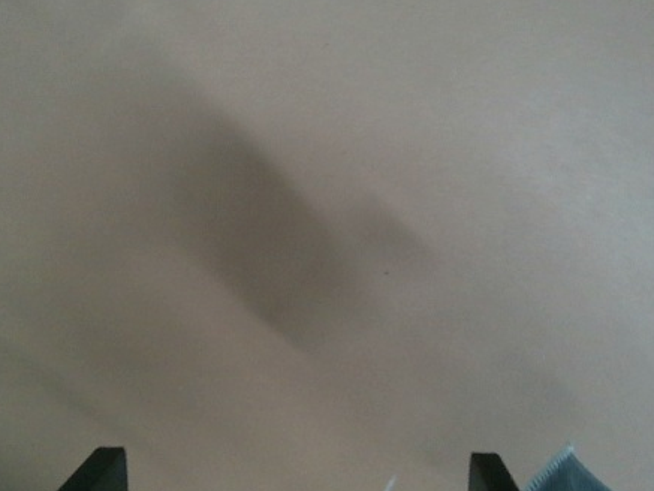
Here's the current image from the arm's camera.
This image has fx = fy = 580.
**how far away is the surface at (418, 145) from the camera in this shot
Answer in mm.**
Roughly 448 mm from the viewpoint.

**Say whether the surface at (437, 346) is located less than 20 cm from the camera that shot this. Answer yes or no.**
no

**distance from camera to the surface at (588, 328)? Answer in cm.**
50.1 cm from the camera.

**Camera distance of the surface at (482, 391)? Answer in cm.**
Maybe 53.1 cm.

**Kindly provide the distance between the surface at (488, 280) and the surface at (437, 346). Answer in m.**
It comes to 0.076 m.

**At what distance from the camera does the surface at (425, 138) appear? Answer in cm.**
44.6 cm.

